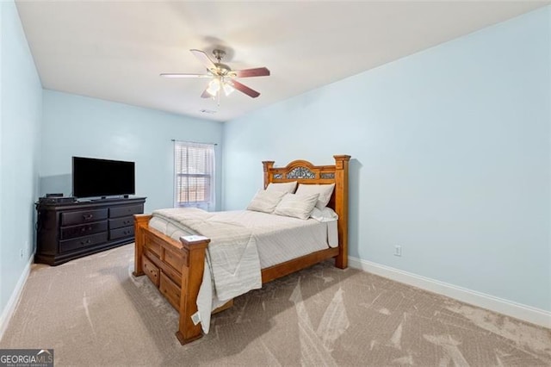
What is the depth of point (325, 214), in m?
3.224
